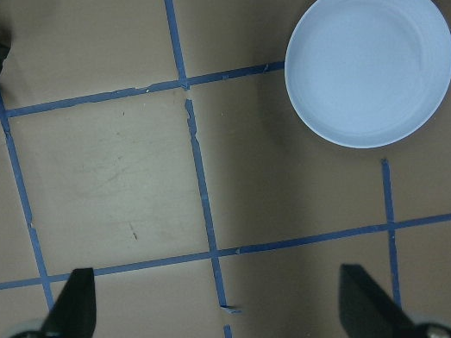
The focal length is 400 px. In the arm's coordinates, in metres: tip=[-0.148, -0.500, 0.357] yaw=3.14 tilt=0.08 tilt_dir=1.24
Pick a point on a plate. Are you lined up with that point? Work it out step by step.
Plate: at (371, 53)
Where the gripper would land: (199, 126)
Offset right in the image ≈ 0.212 m
Offset up in the image ≈ 0.089 m
Image right, in the arm's axes = (cos(yaw), sin(yaw)) = (cos(3.14), sin(3.14)) = (-1.000, 0.002)
Image up, in the arm's axes = (-sin(yaw), cos(yaw)) = (-0.002, -1.000)
Move = offset right × image right + offset up × image up = 0.212 × (-1.000, 0.002) + 0.089 × (-0.002, -1.000) = (-0.212, -0.089) m
Target = tip + move = (-0.148, -0.500) + (-0.212, -0.089) = (-0.360, -0.589) m
Length of the move = √((-0.212)² + (-0.089)²) = 0.230 m
Lined up (within 0.02 m)? 0.230 ≥ 0.02, so no
